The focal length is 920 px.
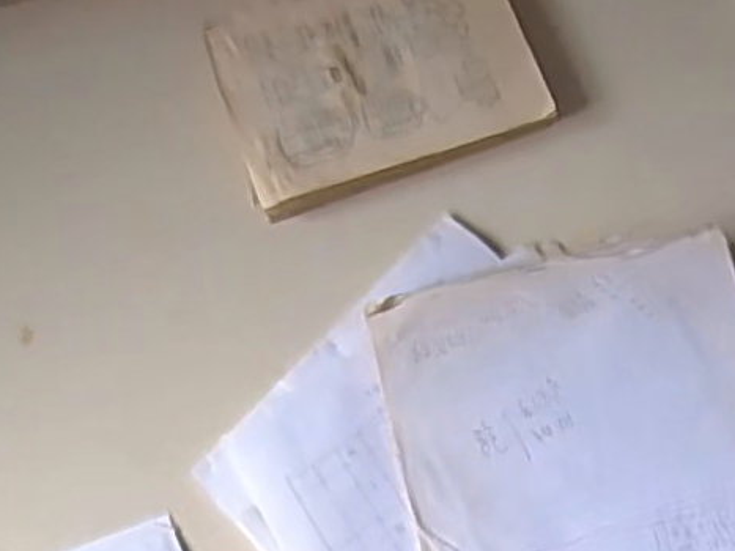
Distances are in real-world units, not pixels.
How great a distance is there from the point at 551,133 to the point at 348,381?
7.68 inches

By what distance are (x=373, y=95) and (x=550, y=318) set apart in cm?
16.7

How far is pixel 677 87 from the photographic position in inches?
21.58

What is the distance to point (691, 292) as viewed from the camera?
50.9 cm

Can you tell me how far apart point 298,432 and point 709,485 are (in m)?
0.222

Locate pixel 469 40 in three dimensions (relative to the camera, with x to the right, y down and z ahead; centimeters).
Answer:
(6.2, -14.2, 55.3)

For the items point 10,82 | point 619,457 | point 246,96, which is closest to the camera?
point 619,457

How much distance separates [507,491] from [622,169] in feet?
0.662

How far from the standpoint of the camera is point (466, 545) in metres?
0.481

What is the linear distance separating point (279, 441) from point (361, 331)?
0.244ft

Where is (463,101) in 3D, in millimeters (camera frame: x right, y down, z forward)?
(57, -103, 543)

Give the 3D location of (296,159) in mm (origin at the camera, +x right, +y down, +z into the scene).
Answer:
(-41, -67, 534)

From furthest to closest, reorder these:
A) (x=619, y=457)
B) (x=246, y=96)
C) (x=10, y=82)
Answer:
(x=10, y=82) > (x=246, y=96) > (x=619, y=457)

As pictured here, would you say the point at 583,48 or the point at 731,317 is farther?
the point at 583,48

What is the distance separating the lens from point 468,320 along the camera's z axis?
0.511 meters

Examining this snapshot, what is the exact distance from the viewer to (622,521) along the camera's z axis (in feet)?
1.584

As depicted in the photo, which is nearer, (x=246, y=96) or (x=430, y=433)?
(x=430, y=433)

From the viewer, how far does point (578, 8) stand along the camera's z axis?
57.5 cm

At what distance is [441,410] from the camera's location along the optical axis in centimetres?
50.1

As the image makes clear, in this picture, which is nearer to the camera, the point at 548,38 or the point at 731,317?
the point at 731,317

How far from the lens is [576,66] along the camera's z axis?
0.564 meters

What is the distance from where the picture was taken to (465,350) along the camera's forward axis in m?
0.508

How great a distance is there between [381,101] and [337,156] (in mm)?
43
